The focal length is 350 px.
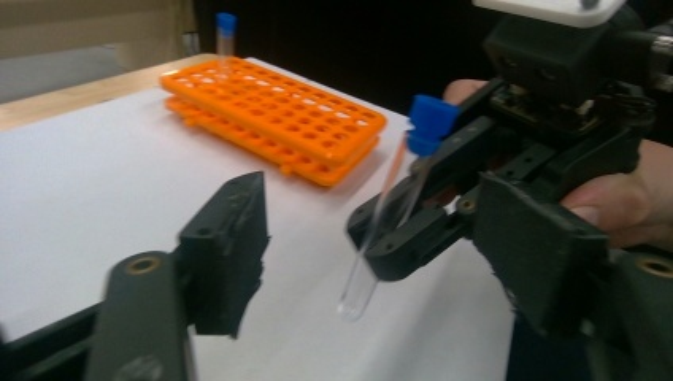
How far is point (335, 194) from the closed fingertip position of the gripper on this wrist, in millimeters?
240

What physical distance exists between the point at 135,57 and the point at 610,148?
2.239 m

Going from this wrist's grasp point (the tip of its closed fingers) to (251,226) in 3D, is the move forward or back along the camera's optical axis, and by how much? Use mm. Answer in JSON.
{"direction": "back", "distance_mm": 23}

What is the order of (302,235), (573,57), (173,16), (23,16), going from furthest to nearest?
1. (173,16)
2. (23,16)
3. (302,235)
4. (573,57)

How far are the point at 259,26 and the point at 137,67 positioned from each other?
101.0cm

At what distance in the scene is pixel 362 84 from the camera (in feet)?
3.861

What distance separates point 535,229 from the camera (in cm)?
7.6

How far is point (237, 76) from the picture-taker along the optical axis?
16.58 inches

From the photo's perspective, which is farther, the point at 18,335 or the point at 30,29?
the point at 30,29

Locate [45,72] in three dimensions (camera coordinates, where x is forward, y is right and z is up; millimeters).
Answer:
(1822, -1551, 632)

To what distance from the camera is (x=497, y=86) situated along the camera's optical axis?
0.605ft

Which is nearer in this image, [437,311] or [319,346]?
[319,346]

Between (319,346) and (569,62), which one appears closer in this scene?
(569,62)

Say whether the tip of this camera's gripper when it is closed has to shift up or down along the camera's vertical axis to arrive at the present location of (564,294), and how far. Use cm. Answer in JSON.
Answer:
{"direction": "down", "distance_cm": 1.9}

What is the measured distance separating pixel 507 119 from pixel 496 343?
0.166 metres

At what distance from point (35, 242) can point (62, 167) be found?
9.5 centimetres

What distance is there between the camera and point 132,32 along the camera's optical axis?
1498 millimetres

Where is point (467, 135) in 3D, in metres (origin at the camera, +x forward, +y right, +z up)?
(0.175, 0.067, 0.028)

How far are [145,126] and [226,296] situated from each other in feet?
1.255

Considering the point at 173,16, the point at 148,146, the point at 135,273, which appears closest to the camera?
the point at 135,273

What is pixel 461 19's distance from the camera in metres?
0.914

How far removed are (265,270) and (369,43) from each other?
100.1cm

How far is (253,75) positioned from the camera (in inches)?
17.10

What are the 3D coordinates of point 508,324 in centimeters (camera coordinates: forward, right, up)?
(26.0, 13.1, -10.2)

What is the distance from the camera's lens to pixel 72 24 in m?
1.304

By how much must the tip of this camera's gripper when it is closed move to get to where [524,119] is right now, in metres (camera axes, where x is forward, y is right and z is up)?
(0.050, 0.079, 0.035)

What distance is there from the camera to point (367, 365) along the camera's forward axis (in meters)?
0.221
